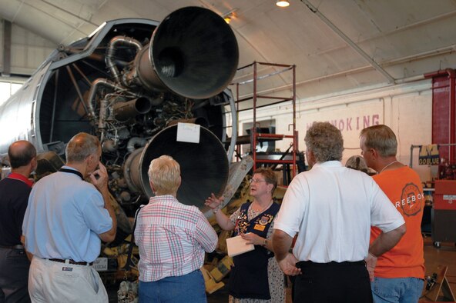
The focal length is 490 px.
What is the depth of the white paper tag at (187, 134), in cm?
457.8
